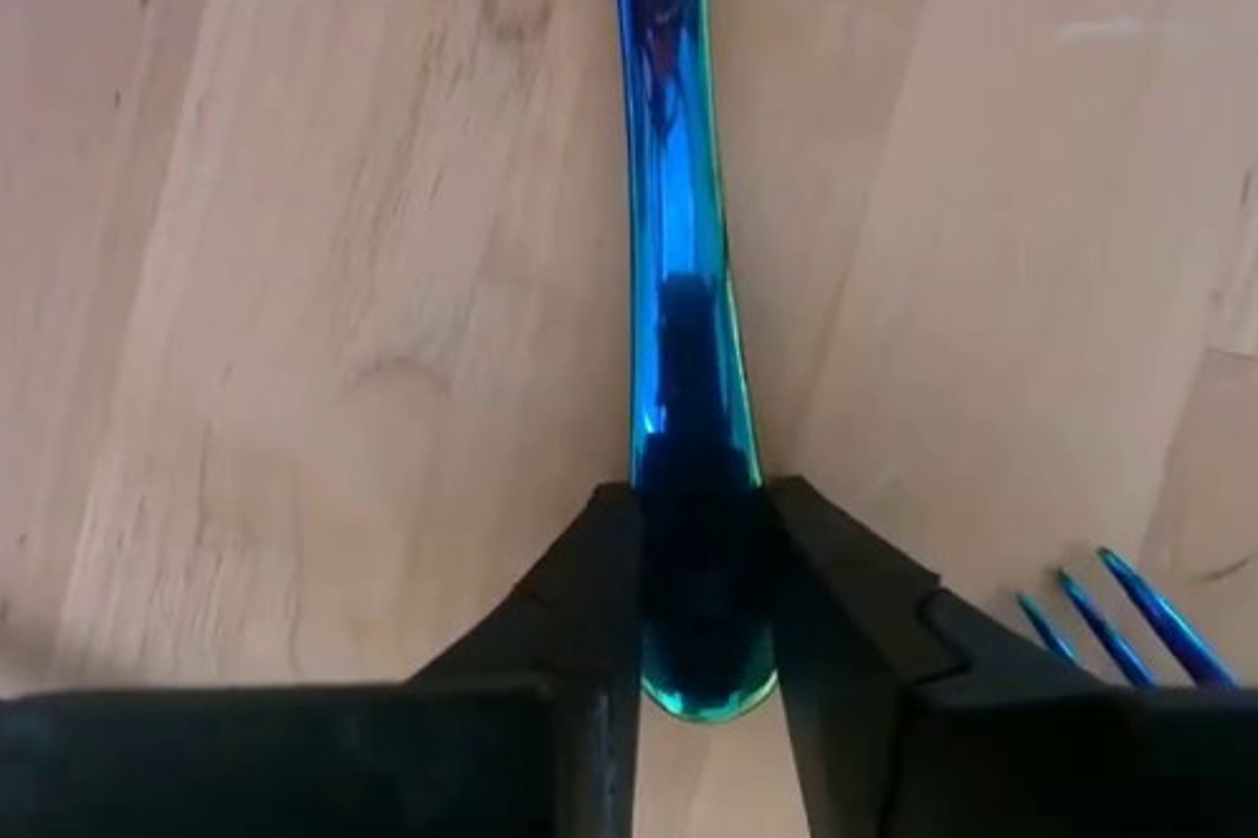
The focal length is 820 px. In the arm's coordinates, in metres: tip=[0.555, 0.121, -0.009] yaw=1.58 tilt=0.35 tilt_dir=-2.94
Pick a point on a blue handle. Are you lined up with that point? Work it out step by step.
Blue handle: pixel (679, 307)
Going straight down, the gripper lands at: (711, 533)
Offset right in the picture ≈ -0.004 m
Offset up in the picture ≈ 0.029 m
Picture right, in the arm's axes = (cos(yaw), sin(yaw)) = (cos(1.58), sin(1.58)) = (-0.009, 1.000)
Picture up, in the arm's axes = (-sin(yaw), cos(yaw)) = (-1.000, -0.009)
Move = offset right × picture right + offset up × picture up = -0.004 × (-0.009, 1.000) + 0.029 × (-1.000, -0.009) = (-0.029, -0.004) m
New position = tip + move = (0.555, 0.121) + (-0.029, -0.004) = (0.526, 0.117) m
Length of the move = √((-0.029)² + (-0.004)²) = 0.029 m
Lined up (within 0.02 m)? 0.029 ≥ 0.02, so no
